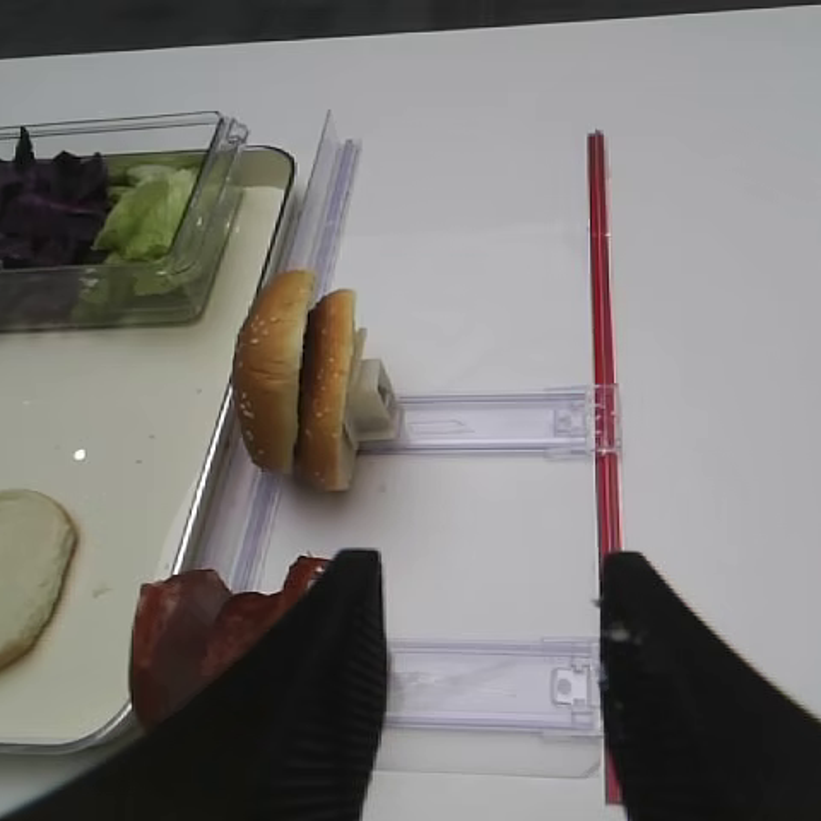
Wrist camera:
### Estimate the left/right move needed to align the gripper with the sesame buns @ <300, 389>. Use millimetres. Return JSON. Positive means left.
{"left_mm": 79}

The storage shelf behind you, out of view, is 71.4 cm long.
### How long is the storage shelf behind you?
71.4 cm.

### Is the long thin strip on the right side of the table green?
No, it's red.

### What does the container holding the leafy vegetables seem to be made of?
It seems to be made of clear plastic.

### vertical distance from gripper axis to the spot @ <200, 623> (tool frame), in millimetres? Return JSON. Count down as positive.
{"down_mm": 126}

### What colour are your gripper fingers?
Black.

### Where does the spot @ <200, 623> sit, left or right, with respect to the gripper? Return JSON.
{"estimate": "left"}

